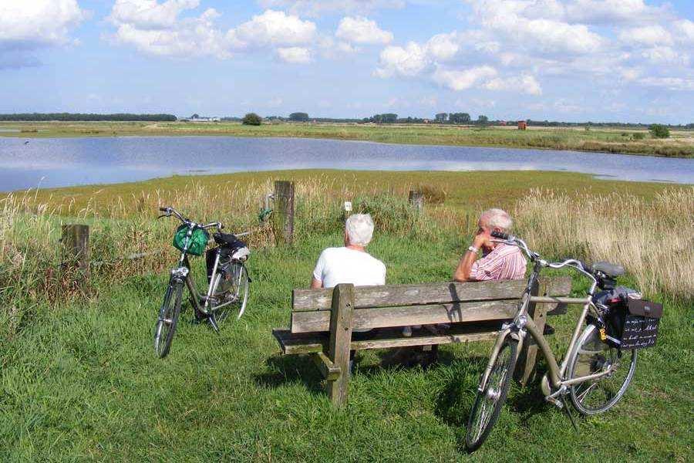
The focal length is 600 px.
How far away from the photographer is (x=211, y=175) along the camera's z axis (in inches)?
1163

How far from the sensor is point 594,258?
30.7 feet

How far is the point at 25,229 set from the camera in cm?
639

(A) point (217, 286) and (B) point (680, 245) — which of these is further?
(B) point (680, 245)

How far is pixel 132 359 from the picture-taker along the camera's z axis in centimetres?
499

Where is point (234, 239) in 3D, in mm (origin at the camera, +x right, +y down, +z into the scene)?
(-1165, 84, 6234)

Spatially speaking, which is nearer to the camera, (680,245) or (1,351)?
(1,351)

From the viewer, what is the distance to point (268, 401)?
4172 millimetres

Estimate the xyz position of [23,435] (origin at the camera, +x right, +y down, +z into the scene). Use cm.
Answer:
(-202, 127, 378)

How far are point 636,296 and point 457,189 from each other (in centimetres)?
2168

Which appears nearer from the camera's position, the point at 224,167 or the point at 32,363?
the point at 32,363

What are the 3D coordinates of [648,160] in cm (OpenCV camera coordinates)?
(2801, -662, 5609)

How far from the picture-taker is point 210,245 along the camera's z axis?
9.04m

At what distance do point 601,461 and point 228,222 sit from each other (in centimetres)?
721

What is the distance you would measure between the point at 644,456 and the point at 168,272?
18.8 feet

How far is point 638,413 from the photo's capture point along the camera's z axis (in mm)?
4434

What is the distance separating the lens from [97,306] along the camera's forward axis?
241 inches

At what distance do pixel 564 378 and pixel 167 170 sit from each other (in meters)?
32.8

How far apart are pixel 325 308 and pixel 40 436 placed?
196cm

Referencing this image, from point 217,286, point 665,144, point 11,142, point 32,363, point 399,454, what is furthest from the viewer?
point 665,144

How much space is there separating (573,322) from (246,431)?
13.2ft

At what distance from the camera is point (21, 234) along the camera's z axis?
6348 mm

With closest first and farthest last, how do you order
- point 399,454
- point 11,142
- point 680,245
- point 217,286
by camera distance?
1. point 399,454
2. point 217,286
3. point 680,245
4. point 11,142
